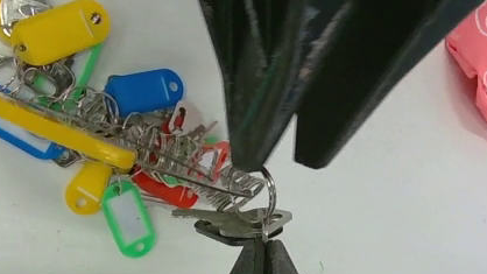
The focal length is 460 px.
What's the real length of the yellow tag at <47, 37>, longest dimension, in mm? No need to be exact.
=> 49 mm
